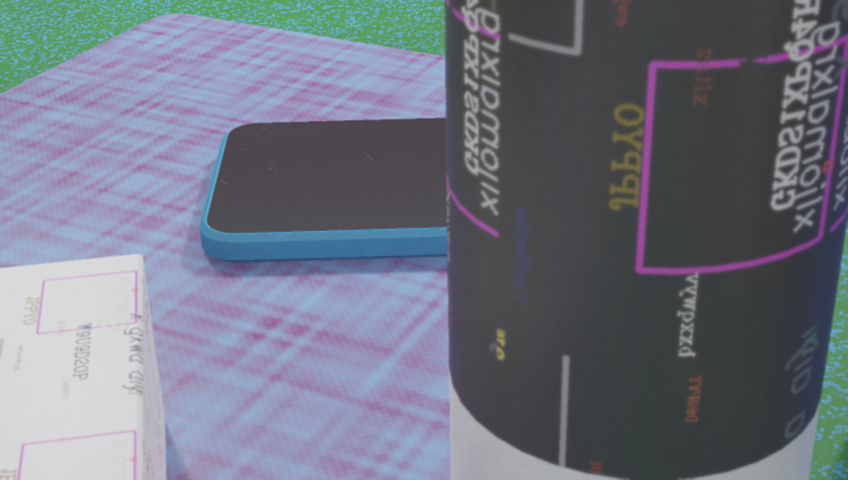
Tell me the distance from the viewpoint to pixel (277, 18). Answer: 19.6 in
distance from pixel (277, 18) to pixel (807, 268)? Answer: 13.5 in
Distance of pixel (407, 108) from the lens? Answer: 16.4 in
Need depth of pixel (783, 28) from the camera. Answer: 6.4 in
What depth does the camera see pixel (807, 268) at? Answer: 7.2 in
